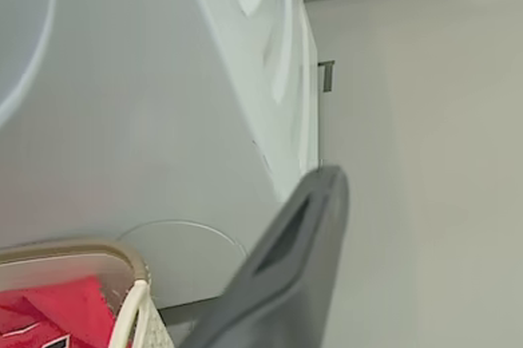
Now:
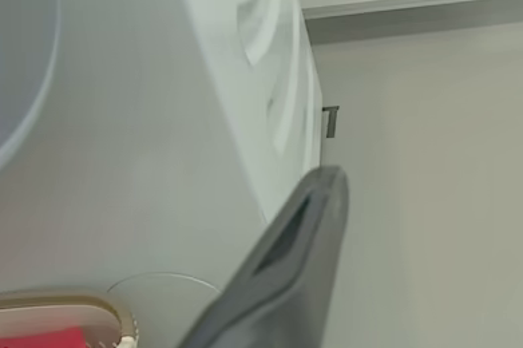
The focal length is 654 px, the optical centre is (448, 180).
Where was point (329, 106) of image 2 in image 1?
[325, 61]
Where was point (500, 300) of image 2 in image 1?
[500, 240]
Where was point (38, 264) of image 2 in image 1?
[47, 217]
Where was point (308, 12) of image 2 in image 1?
out of view
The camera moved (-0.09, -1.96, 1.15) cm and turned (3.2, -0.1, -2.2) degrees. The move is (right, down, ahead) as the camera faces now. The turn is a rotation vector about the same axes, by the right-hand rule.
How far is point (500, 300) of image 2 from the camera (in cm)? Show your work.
Match in image 1: (500, 240)
Lens distortion: small
Without the rotation = (500, 240) rotated by (-3.2, 0.1, 2.2) degrees = (498, 279)
Shift in y = 279 − 300 = -21 px
Pixels from centre = 279 − 180 = 99 px
Depth = (focal length × move down − pixels from centre × move ahead) / shift = (654 × (-1.96) − 99 × 1.15) / (-21) = (-1281.84 − 113.85) / (-21) = -1395.69 / (-21) = 66.5 cm
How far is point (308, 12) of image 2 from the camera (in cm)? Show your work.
Match in image 1: out of view, so can't triangulate
Depth ≈ 108.4 cm
